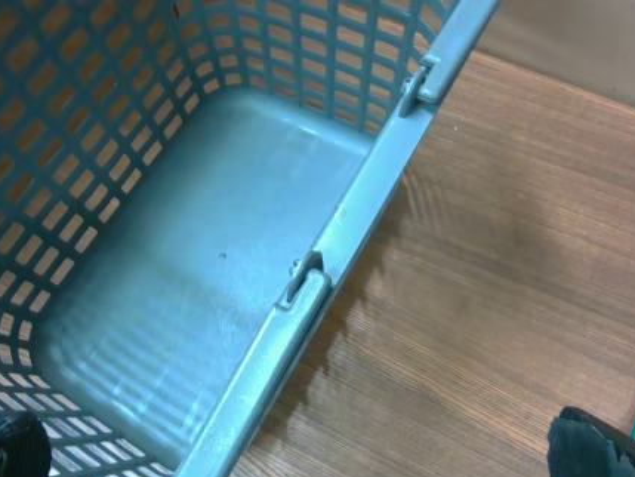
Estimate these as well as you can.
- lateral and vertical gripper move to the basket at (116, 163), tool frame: Left 17.3 cm, down 3.7 cm
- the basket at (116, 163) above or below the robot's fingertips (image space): Above
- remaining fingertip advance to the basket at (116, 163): 37.3 cm
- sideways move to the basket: Left 17.3 cm
